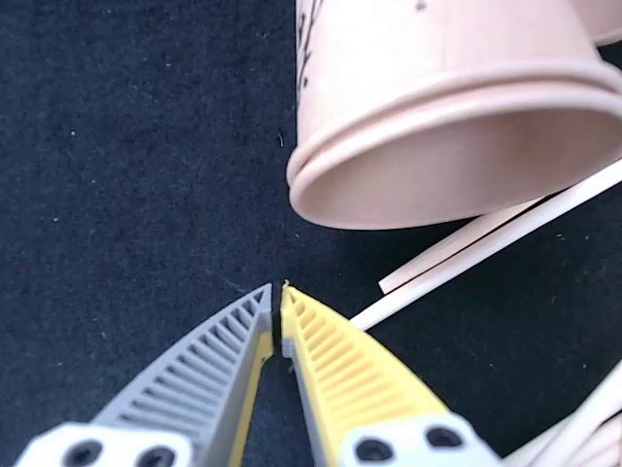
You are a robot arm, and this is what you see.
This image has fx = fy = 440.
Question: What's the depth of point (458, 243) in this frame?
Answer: 14.1 cm.

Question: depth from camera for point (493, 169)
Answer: 12.4 cm.

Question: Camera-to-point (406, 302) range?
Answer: 13.9 cm.

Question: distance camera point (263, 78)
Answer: 14.8 cm.

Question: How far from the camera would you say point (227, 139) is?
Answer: 14.6 cm.

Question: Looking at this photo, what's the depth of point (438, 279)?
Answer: 14.0 cm.

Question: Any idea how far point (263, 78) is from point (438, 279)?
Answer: 8.7 cm.

